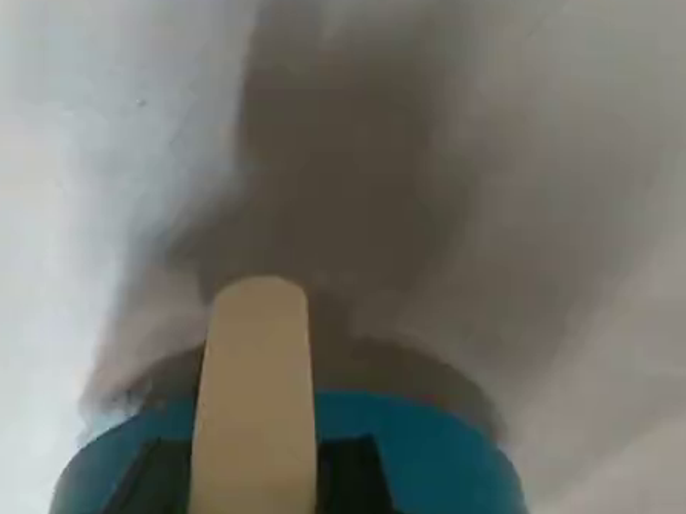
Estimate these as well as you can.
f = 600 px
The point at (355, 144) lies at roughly 20 cm from the camera.
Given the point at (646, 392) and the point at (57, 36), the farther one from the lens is the point at (646, 392).
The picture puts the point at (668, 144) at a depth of 21 cm.
